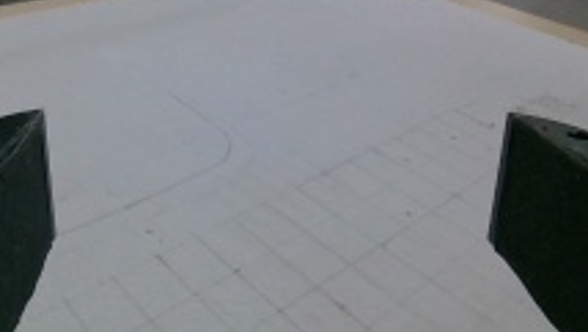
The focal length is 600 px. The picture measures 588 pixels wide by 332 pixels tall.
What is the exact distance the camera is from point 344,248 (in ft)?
0.831

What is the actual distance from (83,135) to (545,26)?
0.463 meters

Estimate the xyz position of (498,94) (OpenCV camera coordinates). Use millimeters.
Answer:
(130, -47, 401)

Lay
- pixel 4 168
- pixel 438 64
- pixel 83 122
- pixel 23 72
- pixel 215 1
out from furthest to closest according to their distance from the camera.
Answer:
pixel 215 1
pixel 438 64
pixel 23 72
pixel 83 122
pixel 4 168

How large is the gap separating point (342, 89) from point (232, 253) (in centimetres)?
16.7

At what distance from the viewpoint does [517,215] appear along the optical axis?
0.333ft

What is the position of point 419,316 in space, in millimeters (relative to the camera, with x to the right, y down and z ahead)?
(44, 54, 229)

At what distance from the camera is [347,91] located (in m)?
0.374

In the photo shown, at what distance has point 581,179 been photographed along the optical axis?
0.086m

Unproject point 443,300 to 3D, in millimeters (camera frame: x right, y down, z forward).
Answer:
(55, 50, 238)

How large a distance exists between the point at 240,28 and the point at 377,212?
21.6 cm

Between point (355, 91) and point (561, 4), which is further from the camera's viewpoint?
point (561, 4)

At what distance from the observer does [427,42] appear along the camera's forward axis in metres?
0.464

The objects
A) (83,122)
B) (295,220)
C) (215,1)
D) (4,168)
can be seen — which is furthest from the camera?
(215,1)

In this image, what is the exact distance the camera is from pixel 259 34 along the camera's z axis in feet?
1.427

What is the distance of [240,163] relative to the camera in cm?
29.3

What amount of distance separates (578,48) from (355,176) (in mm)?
293

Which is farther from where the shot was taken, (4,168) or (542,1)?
(542,1)

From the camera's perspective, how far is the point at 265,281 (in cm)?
23.0

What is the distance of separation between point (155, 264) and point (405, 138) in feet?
0.545

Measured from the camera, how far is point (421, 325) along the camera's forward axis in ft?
0.742

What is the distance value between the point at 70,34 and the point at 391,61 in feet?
0.736
